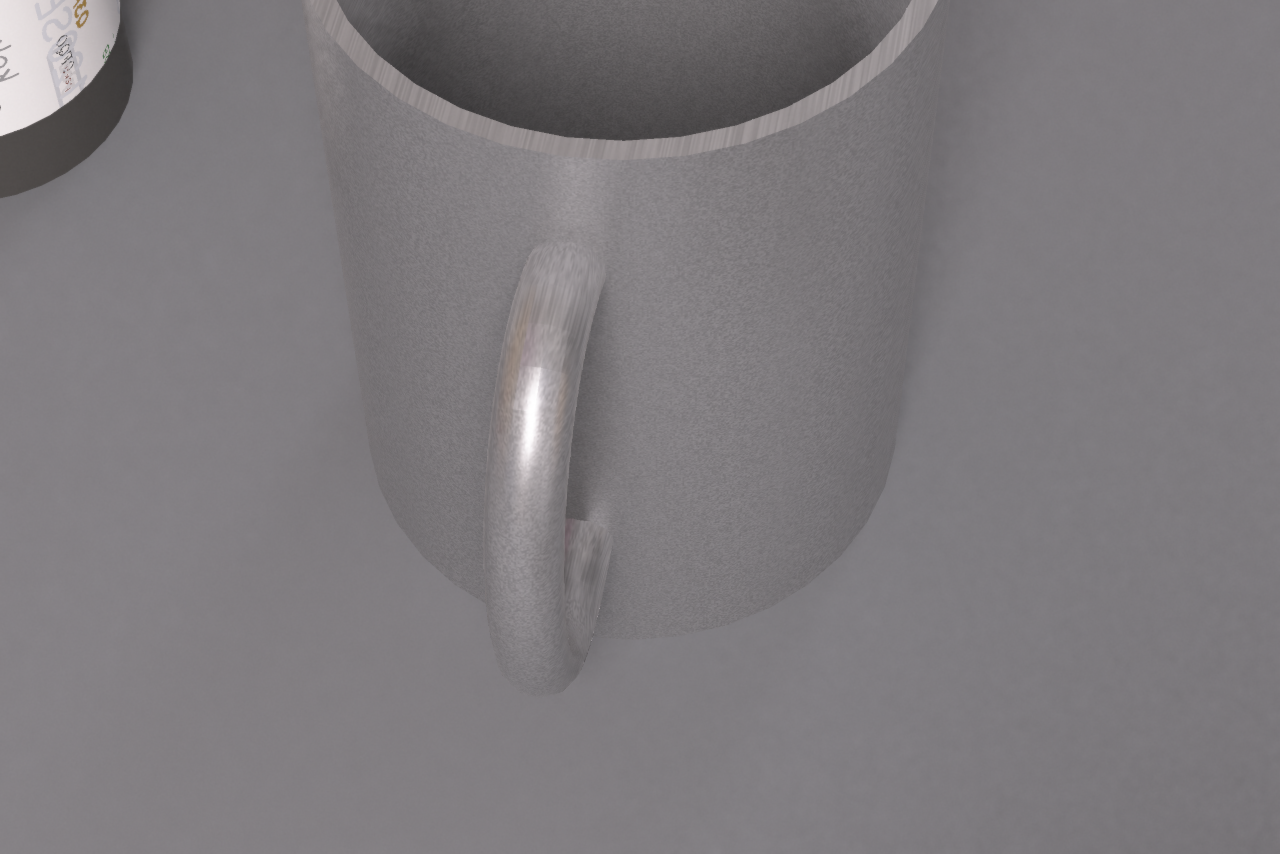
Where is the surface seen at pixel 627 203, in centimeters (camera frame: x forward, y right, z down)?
(33.0, -0.2, -2.7)

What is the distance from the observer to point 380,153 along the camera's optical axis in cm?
34.2

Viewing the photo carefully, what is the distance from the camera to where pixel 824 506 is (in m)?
0.404

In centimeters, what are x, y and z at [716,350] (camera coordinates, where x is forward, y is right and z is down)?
(35.7, 1.0, -1.0)

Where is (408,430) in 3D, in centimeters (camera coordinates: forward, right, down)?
(39.4, -3.3, 0.1)

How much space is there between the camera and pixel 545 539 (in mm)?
332

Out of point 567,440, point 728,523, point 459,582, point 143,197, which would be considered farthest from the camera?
point 143,197

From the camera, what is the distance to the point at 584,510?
1.264ft

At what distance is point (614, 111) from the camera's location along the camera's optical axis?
17.21 inches

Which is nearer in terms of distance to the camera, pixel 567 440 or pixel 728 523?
pixel 567 440

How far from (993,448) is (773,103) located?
65 millimetres

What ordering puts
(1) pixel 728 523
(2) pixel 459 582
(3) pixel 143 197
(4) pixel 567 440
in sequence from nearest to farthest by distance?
(4) pixel 567 440 < (1) pixel 728 523 < (2) pixel 459 582 < (3) pixel 143 197

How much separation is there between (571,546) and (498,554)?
53mm

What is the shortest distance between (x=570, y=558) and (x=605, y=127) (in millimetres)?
86

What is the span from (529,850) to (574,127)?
0.118 m

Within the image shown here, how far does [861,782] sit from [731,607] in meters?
0.033

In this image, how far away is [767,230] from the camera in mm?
340

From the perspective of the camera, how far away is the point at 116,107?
1.546 ft

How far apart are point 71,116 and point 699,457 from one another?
0.144 metres

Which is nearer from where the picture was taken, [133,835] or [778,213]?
[778,213]

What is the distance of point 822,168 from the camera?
33.6cm

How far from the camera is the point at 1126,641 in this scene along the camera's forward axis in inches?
16.25

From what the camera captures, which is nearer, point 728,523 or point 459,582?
point 728,523
